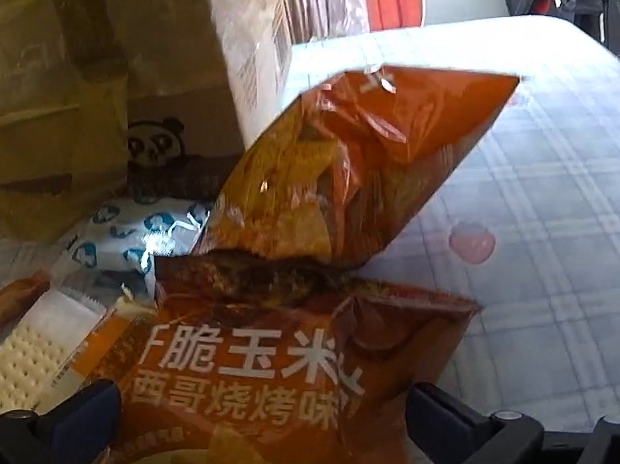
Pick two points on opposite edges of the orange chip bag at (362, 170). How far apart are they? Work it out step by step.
Actual span ≈ 6.2 cm
Edges: (288, 106), (414, 214)
Apparent span = √((414 − 288)² + (214 − 106)²) = 166 px
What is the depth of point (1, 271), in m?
0.303
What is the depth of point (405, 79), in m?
0.181
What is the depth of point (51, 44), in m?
0.220
